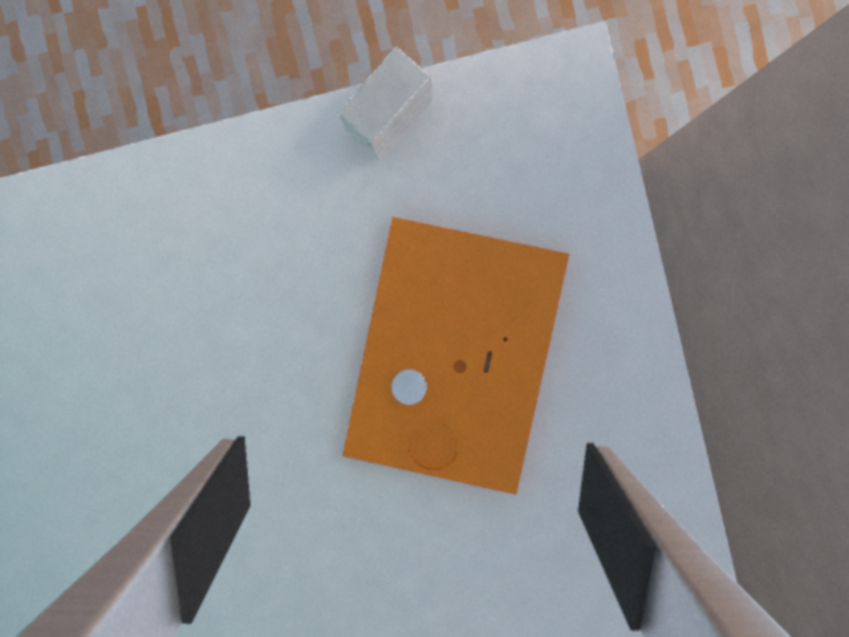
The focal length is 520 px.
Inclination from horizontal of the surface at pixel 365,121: 0°
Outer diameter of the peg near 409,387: 29 mm
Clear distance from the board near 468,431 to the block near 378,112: 52 mm
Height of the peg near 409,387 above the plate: 7 mm
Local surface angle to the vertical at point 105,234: 90°
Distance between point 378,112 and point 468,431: 273 mm
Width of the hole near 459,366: 12 mm
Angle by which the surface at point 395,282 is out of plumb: 90°
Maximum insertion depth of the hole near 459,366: 6 mm
